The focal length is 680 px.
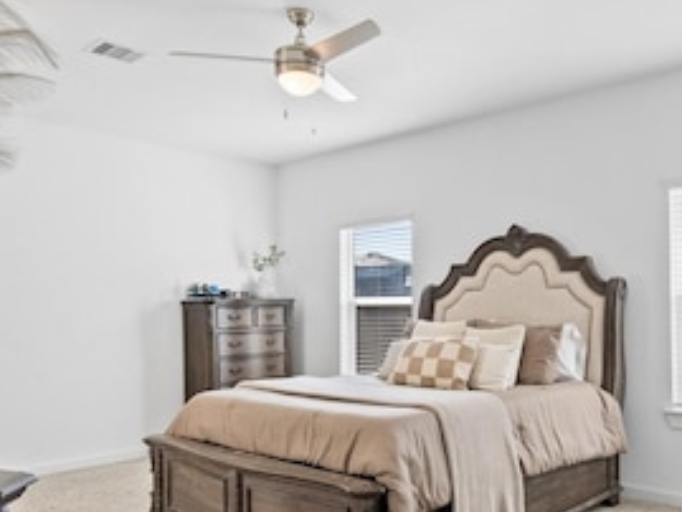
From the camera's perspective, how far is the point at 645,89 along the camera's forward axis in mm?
4270

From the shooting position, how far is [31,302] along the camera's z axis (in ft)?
17.3

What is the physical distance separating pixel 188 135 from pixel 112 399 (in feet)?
7.32

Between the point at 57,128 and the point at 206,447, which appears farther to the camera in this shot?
the point at 57,128

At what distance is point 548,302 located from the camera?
4.54m

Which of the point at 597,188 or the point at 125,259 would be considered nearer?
the point at 597,188

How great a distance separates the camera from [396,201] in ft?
18.9

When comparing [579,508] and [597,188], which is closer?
[579,508]

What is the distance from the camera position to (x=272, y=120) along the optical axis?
535 cm

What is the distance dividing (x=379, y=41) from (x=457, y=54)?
49 centimetres

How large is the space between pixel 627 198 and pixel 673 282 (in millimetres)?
621

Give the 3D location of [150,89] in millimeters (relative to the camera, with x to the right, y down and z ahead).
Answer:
(-1208, -1063, 4663)

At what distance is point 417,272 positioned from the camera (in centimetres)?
557

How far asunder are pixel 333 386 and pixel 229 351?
230 cm

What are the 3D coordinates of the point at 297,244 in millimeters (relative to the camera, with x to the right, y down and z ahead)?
(-380, -90, 6658)

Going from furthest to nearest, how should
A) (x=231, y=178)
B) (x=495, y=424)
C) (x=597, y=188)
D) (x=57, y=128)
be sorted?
1. (x=231, y=178)
2. (x=57, y=128)
3. (x=597, y=188)
4. (x=495, y=424)

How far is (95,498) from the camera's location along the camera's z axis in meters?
4.50

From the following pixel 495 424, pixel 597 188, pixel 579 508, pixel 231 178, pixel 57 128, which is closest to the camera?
pixel 495 424

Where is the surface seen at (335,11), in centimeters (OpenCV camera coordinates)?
(0, -117, 341)

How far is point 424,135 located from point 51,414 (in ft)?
11.8

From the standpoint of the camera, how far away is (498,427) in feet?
10.3

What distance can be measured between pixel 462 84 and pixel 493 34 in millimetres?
804

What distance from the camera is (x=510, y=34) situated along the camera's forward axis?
3669mm
